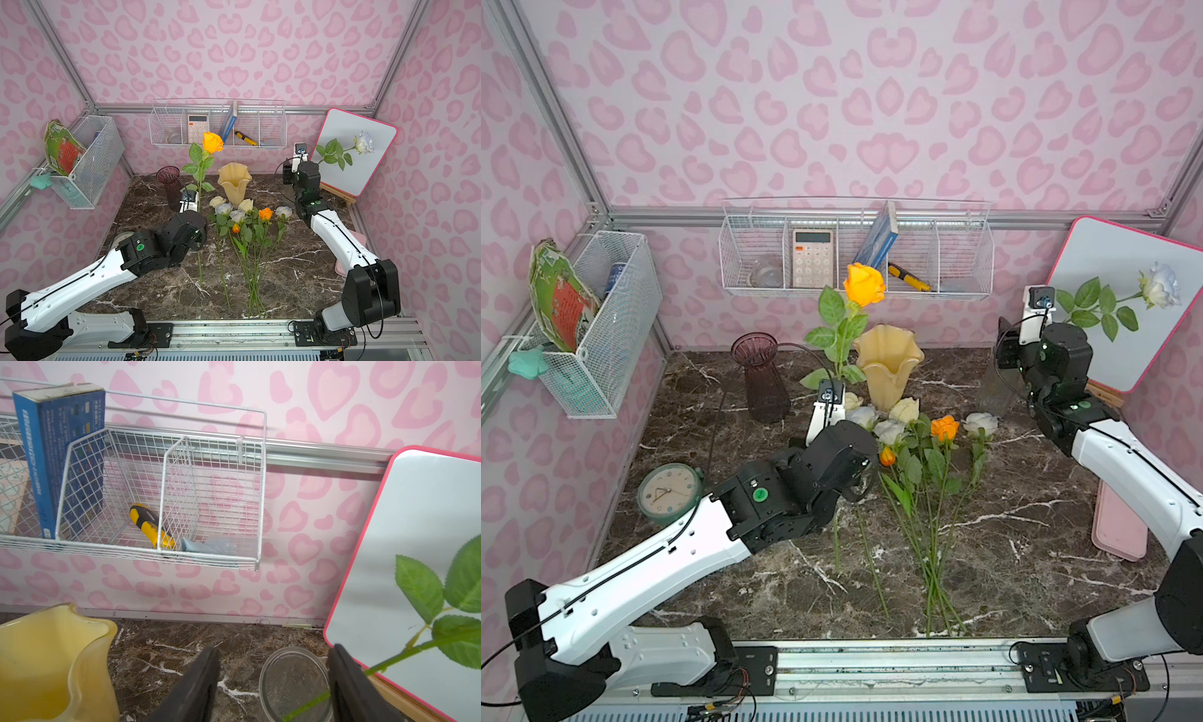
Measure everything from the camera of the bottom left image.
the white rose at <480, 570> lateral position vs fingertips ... right by 14.6 centimeters
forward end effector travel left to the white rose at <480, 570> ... 5.6 centimeters
